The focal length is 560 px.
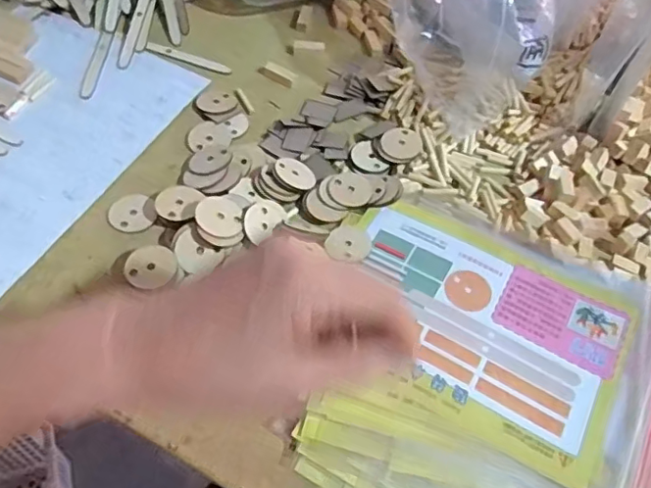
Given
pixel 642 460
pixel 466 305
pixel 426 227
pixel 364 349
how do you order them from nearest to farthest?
1. pixel 364 349
2. pixel 642 460
3. pixel 466 305
4. pixel 426 227

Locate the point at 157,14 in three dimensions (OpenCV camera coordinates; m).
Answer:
(-0.162, -0.223, 0.548)

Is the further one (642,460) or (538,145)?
(538,145)

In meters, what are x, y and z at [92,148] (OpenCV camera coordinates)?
(-0.190, -0.078, 0.466)

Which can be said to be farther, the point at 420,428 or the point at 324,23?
the point at 324,23

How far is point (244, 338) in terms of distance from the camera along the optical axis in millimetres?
226

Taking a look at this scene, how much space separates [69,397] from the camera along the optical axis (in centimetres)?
23.1

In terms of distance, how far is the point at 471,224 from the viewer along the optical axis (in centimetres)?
44.3

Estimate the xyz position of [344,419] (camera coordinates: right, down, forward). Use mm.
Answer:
(12, 110, 350)

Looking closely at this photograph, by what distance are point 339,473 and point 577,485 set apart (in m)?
0.143

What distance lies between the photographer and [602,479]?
1.081 feet

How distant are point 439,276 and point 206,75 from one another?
0.932ft

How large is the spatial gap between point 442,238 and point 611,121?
0.599ft

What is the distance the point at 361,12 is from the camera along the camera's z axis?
57.2 centimetres

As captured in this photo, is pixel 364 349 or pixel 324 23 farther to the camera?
pixel 324 23

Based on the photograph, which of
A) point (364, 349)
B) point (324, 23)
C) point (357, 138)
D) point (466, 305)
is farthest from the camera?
point (324, 23)

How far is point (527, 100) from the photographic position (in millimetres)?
499

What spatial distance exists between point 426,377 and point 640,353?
0.150 m

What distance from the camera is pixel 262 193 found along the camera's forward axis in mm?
430

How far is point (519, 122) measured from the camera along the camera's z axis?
495 mm

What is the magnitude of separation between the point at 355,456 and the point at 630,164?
32.6cm

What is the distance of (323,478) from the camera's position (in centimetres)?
33.8

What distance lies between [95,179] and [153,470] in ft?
2.561
